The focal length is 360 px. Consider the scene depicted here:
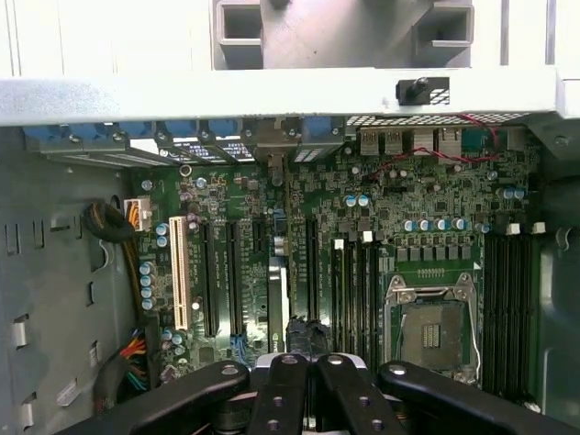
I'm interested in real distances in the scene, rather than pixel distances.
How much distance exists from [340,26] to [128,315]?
28.0 cm

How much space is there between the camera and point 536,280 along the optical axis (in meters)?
0.293

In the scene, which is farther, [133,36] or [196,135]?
[133,36]

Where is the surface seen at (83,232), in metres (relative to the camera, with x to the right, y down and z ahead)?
(-0.126, 0.009, 0.219)

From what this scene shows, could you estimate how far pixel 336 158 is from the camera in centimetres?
28.0

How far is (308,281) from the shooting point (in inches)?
11.22

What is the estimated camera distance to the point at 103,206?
22.3 cm

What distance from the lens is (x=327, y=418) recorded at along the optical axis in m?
0.095

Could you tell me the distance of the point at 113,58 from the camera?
29.0 centimetres

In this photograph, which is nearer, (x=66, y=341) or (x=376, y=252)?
(x=66, y=341)

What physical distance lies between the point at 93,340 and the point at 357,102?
0.212m

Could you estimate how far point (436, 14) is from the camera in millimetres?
252

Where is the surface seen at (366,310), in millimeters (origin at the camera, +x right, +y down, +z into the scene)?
(61, 75, 289)

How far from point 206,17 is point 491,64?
0.774 ft

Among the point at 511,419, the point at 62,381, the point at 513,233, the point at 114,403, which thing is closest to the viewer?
the point at 511,419

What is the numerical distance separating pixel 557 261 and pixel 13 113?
0.351 m

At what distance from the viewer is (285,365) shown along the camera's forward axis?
0.104 m

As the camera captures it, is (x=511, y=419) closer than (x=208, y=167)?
Yes

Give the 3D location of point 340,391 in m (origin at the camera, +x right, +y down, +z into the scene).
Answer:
(0.012, 0.043, 0.088)

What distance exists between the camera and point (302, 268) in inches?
11.20

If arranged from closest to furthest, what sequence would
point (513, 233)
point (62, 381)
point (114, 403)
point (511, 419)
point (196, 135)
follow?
1. point (511, 419)
2. point (196, 135)
3. point (62, 381)
4. point (114, 403)
5. point (513, 233)

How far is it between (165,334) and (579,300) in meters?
0.309

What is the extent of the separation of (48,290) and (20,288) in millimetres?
20
